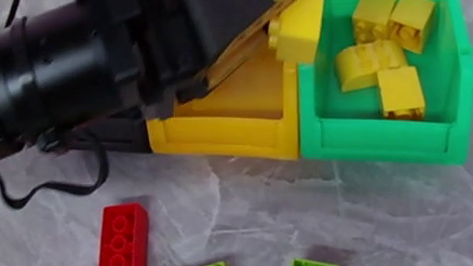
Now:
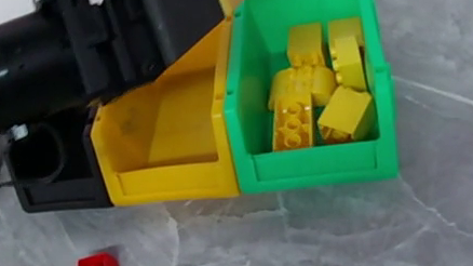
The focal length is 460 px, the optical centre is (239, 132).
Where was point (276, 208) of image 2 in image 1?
[331, 178]
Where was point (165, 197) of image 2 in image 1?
[214, 150]
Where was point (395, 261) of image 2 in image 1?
[450, 251]
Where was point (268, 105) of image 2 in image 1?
[332, 69]
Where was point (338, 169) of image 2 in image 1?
[408, 147]
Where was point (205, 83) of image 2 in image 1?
[263, 39]
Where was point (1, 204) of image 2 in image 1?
hidden
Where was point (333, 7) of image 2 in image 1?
out of view
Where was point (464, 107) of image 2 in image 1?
out of view
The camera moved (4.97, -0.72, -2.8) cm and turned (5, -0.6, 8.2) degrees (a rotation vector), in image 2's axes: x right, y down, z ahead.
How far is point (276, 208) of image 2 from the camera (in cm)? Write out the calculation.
Match in image 1: (331, 178)
Lens distortion: small
Without the rotation = (331, 178) rotated by (-5, 0.6, -8.2) degrees = (346, 205)
Disparity in x = 346 - 276 = 70 px
Pixels from centre = 346 - 239 = 107 px
Depth = (focal length · move right - pixels from centre · move ahead) / disparity = (460 · 4.97 - 107 · (-2.8)) / 70 = (2286.2 - (-299.6)) / 70 = 2585.8 / 70 = 36.9 cm
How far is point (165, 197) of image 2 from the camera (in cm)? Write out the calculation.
Match in image 1: (214, 150)
Lens distortion: small
Without the rotation = (214, 150) rotated by (-5, 0.6, -8.2) degrees = (224, 193)
Disparity in x = 224 - 165 = 59 px
Pixels from centre = 224 - 239 = -15 px
Depth = (focal length · move right - pixels from centre · move ahead) / disparity = (460 · 4.97 - (-15) · (-2.8)) / 59 = (2286.2 - 42) / 59 = 2244.2 / 59 = 38.0 cm
